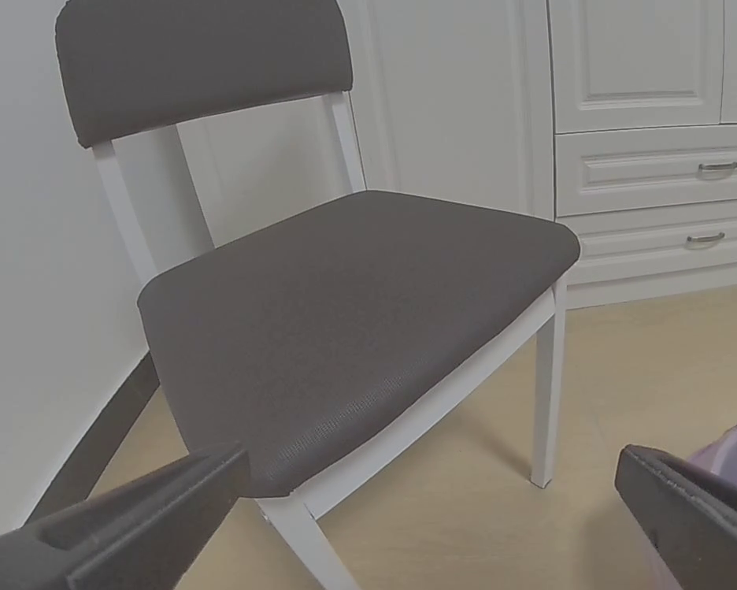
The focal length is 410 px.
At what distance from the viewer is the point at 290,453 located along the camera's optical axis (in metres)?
0.22

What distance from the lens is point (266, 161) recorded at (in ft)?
2.73

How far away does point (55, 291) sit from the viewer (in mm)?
717

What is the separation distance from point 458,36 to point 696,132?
0.55 m

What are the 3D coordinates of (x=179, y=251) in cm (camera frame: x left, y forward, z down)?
(54.2, 112.1, -11.5)

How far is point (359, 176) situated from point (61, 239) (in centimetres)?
62.8

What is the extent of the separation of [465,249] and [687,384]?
0.65 metres

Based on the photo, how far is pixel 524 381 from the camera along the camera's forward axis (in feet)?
2.60

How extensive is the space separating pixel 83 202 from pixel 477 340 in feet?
2.92

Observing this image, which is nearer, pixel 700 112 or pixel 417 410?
pixel 417 410

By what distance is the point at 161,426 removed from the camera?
0.88 meters

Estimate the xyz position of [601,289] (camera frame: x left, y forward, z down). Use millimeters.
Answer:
(-574, 911, -5)

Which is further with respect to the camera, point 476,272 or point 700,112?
point 700,112

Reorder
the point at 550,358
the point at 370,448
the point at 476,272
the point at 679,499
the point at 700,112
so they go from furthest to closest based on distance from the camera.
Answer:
1. the point at 700,112
2. the point at 550,358
3. the point at 476,272
4. the point at 370,448
5. the point at 679,499

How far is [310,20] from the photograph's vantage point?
497 mm

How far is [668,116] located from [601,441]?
0.67m

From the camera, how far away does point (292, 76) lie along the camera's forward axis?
50.7cm

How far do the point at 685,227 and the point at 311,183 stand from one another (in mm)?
873

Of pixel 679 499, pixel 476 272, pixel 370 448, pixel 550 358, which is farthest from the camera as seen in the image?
pixel 550 358

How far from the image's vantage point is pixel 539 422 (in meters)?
0.52

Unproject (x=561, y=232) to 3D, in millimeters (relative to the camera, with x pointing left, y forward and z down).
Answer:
(-192, 375, -60)

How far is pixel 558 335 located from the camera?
0.44 metres

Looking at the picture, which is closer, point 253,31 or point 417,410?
point 417,410
